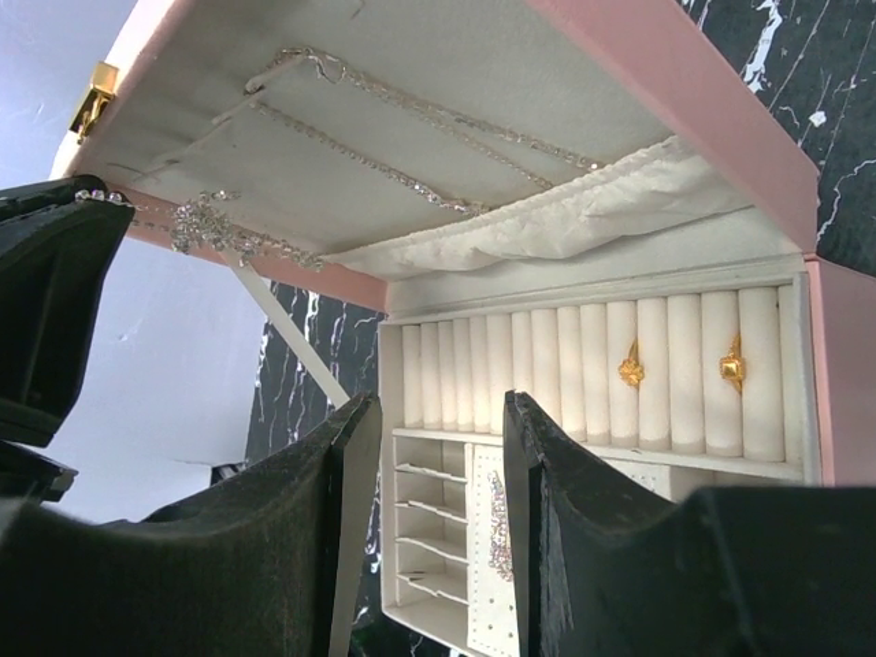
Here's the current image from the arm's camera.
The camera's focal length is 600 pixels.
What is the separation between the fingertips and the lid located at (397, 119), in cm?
About 8.2 cm

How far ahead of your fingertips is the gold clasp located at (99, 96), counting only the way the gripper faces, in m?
About 0.069 m

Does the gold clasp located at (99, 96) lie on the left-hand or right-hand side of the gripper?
Left

